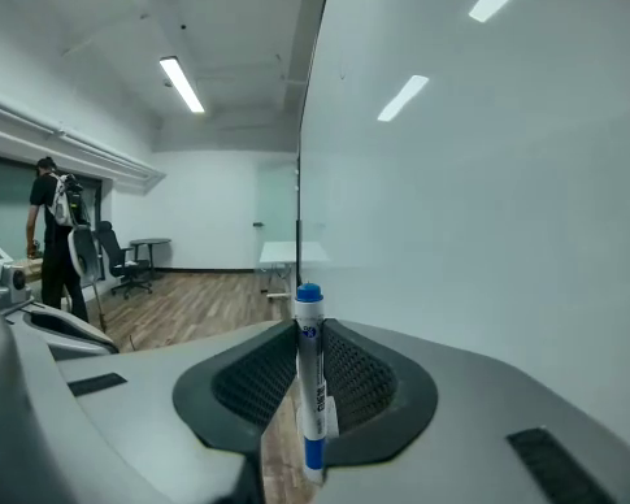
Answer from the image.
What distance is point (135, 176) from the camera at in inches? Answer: Depth: 108 in.
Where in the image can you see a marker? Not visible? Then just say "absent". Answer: (311, 390)
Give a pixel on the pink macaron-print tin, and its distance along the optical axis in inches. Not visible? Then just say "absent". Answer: absent
